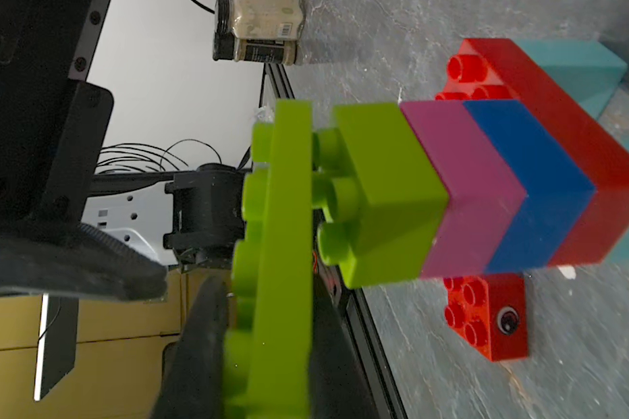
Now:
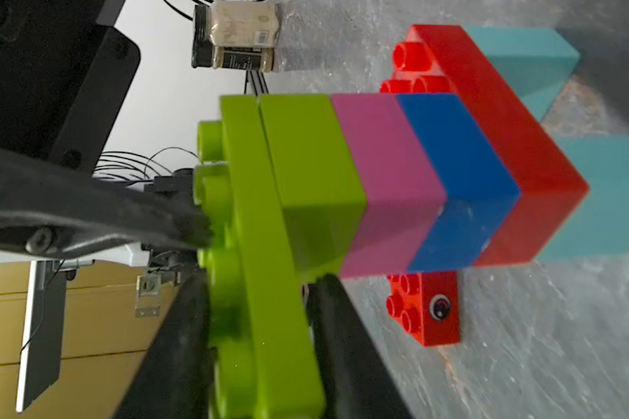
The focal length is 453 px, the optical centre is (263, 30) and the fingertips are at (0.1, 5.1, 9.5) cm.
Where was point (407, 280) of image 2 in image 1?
[471, 290]
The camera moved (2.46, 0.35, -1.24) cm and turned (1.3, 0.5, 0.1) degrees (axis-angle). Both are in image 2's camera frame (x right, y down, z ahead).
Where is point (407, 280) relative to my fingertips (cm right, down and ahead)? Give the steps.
Match in image 1: (471, 290)
Lens distortion: small
Corrected for the turn = (471, 290) rotated by (-1.3, -0.5, -0.1) degrees = (469, 302)
Disparity in x = 469 − 407 = 62 px
Pixels from centre = 469 − 263 = 206 px
Depth = (focal length × move right − pixels from centre × move ahead) / disparity = (453 × 2.46 − 206 × (-1.24)) / 62 = (1114.38 − (-255.44)) / 62 = 1369.82 / 62 = 22.1 cm
Right of the camera ≈ 7.1 cm
Down from the camera ≈ 11.4 cm
From the fingertips = (right, down, depth) − fingertips = (7.1, 11.4, 22.1) − (0.1, 5.1, 9.5) = (7.0, 6.3, 12.6) cm
Would closing now pinch that exact spot? no
